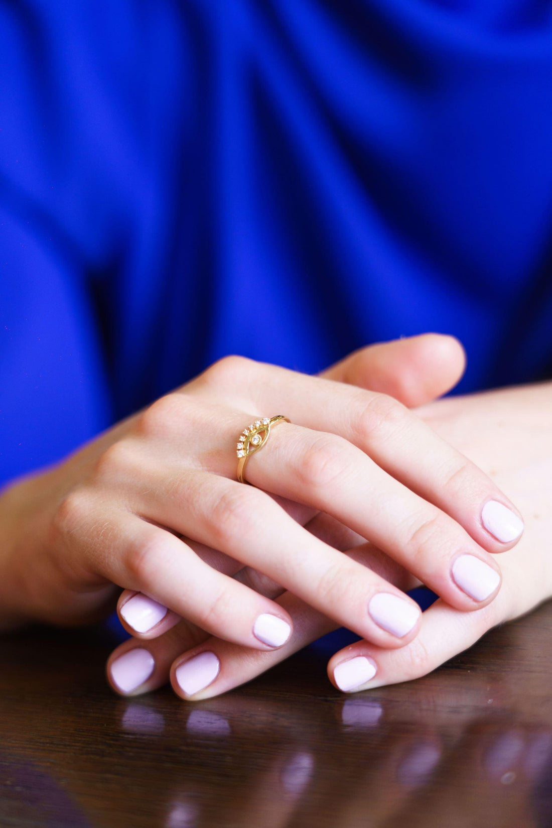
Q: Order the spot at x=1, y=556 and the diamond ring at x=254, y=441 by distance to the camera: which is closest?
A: The diamond ring at x=254, y=441, by the look of it.
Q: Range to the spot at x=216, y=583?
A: 22.1 cm.
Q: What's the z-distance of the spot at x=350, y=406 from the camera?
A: 25.1 cm.
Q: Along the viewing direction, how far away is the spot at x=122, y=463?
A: 25.7 cm or so.
